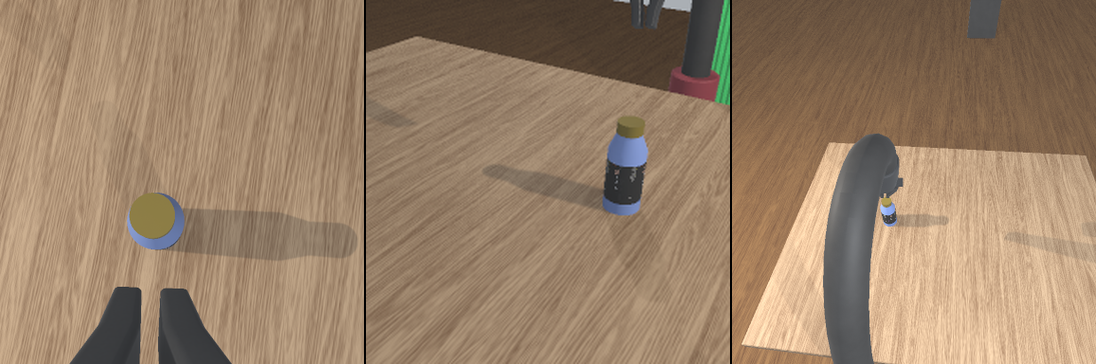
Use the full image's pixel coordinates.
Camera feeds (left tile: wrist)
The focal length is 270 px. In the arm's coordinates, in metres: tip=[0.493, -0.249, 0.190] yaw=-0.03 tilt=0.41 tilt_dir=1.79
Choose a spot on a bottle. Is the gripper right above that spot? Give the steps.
Bottle: pixel (155, 221)
Where the gripper would land: (167, 270)
Gap right in the image: about -0.005 m
Gap up in the image: about 0.039 m
Image right, in the arm's axes = (cos(yaw), sin(yaw)) = (cos(-0.03), sin(-0.03)) = (1.000, -0.030)
Image up, in the arm's axes = (-sin(yaw), cos(yaw)) = (0.030, 1.000)
Move = gap right * image right + gap up * image up = -0.005 * (1.000, -0.030) + 0.039 * (0.030, 1.000) = (-0.004, 0.039) m
Goal = tip + move = (0.493, -0.249) + (-0.004, 0.039) = (0.489, -0.210) m
Distance to move = sqrt((-0.004)^2 + 0.039^2) = 0.039 m
Lined up (within 0.02 m)? 0.039 >= 0.02, so no
